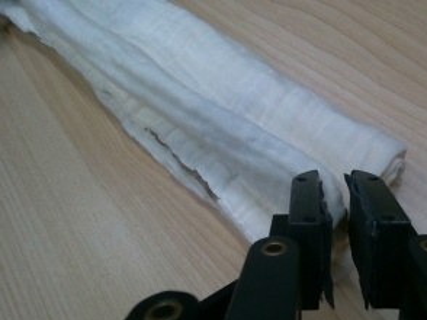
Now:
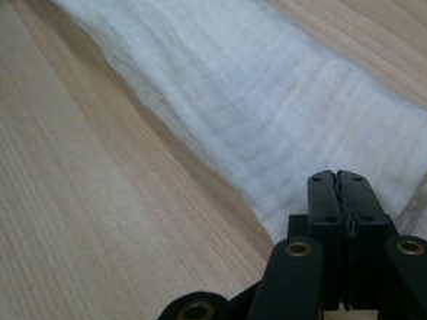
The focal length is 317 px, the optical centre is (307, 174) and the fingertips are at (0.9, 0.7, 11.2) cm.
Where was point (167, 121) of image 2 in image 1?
[150, 148]
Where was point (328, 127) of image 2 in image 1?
[293, 143]
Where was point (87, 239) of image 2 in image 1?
[73, 257]
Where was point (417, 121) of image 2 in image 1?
[368, 136]
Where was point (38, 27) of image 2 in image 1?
[36, 70]
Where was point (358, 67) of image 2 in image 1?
[318, 95]
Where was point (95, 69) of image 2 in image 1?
[86, 105]
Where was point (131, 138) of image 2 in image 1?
[117, 165]
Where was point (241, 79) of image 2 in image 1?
[217, 108]
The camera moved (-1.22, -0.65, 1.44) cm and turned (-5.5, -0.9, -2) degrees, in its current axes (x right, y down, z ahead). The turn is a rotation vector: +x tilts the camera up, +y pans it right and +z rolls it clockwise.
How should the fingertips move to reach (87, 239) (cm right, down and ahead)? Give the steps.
Same point in image 1: (73, 257)
Lens distortion: small
Without the rotation = (73, 257) rotated by (5.5, 0.9, 2) degrees = (83, 217)
Disparity in y = 217 - 239 = -22 px
Pixels from centre = 217 - 174 = 43 px
Depth = (focal length × move down - pixels from centre × move ahead) / disparity = (317 × (-0.65) - 43 × 1.44) / (-22) = (-206.05 - 61.92) / (-22) = -267.97 / (-22) = 12.2 cm
Right of the camera = (x - centre x) × depth / focal length = (87 - 307) × 12.2 / 317 = -8.5 cm
Down from the camera = (y - centre y) × depth / focal length = (239 - 174) × 12.2 / 317 = 2.5 cm
Offset = (right, down, depth) - fingertips = (-8.5, 2.5, 12.2) - (0.9, 0.7, 11.2) = (-9.4, 1.8, 1.0) cm
If I closed now, would that point be between the fingertips? no
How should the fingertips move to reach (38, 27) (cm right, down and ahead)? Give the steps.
Same point in image 1: (36, 70)
Lens distortion: small
Without the rotation = (36, 70) rotated by (5.5, 0.9, 2) degrees = (39, 27)
Disparity in x = 39 - 38 = 1 px, too small to triangulate
Estimated depth ≈ 17.2 cm
Right of the camera ≈ -14.7 cm
Down from the camera ≈ -8.1 cm
Offset = (right, down, depth) - fingertips = (-14.7, -8.1, 17.2) - (0.9, 0.7, 11.2) = (-15.6, -8.8, 6.0) cm
If I closed now, would that point be between the fingertips? no
